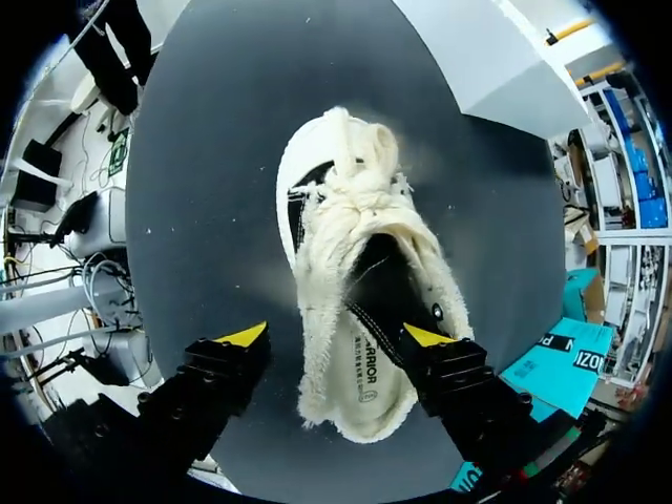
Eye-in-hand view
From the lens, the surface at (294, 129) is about 16.8 cm away.
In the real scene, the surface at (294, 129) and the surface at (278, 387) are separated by 23.0 cm, point to point.
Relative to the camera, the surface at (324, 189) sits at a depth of 10.9 cm.
